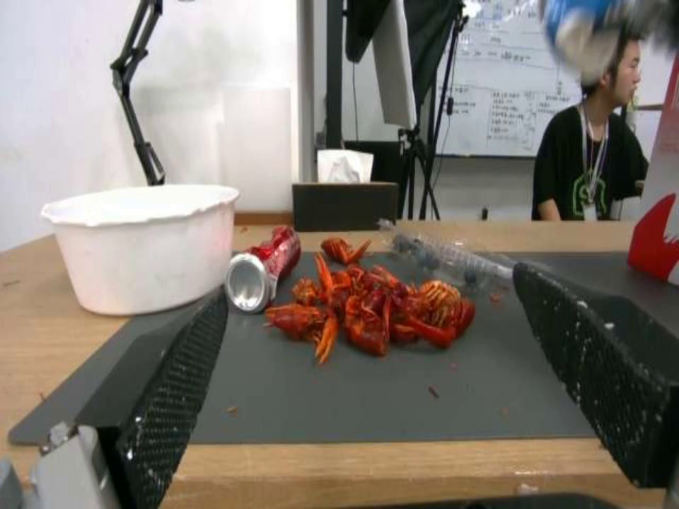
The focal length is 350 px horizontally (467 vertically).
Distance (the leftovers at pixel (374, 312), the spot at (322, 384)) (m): 0.102
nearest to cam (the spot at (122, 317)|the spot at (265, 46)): spot at (122, 317)
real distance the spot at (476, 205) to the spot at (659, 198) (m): 2.436
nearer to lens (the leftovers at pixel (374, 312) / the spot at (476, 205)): leftovers at pixel (374, 312)
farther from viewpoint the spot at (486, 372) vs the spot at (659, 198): spot at (659, 198)
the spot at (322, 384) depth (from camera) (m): 0.296
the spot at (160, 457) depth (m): 0.078
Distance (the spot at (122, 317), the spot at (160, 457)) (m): 0.385
